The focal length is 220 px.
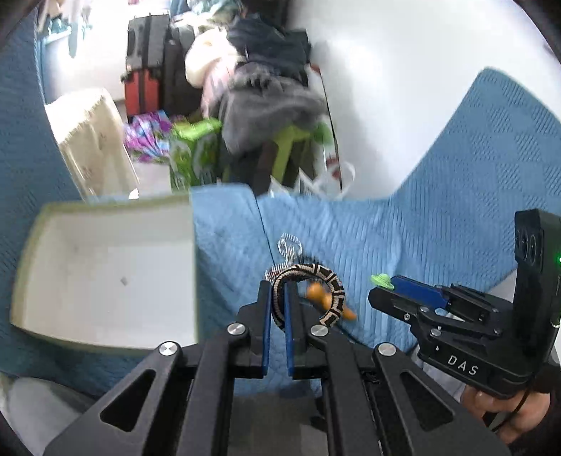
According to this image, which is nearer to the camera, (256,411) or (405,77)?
(256,411)

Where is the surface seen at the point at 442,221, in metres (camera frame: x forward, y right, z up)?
(0.387, 0.357, 0.016)

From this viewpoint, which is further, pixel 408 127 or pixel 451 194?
pixel 408 127

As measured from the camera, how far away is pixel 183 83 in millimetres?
966

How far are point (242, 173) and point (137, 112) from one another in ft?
3.185

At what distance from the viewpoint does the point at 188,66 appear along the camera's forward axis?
80.3 cm

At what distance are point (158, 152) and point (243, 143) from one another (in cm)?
62.0

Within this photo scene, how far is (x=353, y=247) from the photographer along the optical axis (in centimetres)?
39.4

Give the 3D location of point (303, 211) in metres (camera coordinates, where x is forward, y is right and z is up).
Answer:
(0.411, 0.042, 0.031)

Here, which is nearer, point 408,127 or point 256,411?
point 256,411

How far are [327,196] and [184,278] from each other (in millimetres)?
573

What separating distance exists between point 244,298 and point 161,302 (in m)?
0.111

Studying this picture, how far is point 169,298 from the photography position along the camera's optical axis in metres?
0.247

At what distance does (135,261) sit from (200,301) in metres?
0.115

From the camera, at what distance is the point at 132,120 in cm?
104.8

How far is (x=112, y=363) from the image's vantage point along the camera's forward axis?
168mm

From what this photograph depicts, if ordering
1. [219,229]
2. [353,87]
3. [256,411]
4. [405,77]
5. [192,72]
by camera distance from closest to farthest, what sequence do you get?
[256,411] → [219,229] → [405,77] → [353,87] → [192,72]

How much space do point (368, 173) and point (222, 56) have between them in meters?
0.756

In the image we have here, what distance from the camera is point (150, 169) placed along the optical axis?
3.020 ft

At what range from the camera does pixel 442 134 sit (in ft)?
1.178

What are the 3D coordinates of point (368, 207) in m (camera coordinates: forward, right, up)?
(0.495, 0.210, 0.049)

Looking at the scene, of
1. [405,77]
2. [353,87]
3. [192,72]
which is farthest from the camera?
[192,72]

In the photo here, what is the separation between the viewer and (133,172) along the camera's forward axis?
638mm
